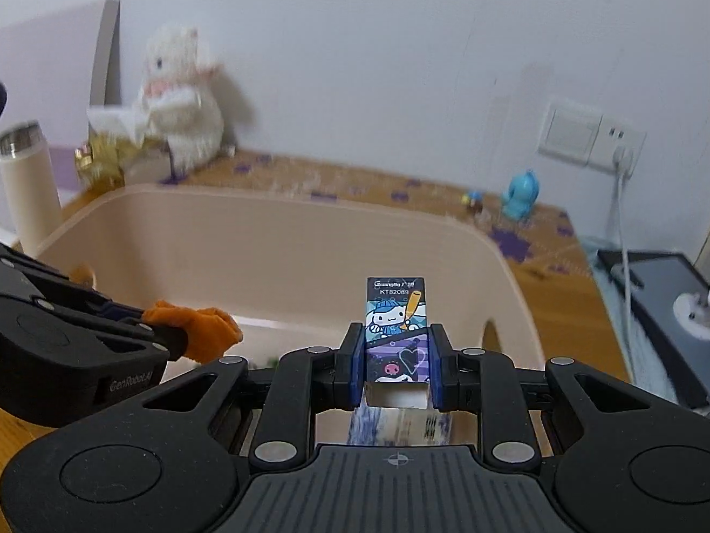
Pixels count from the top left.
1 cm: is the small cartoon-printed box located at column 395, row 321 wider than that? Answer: yes
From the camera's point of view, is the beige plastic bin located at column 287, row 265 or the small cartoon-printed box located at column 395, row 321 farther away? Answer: The beige plastic bin is the more distant one.
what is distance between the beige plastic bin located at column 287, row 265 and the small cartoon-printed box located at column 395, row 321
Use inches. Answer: It comes to 7 in.
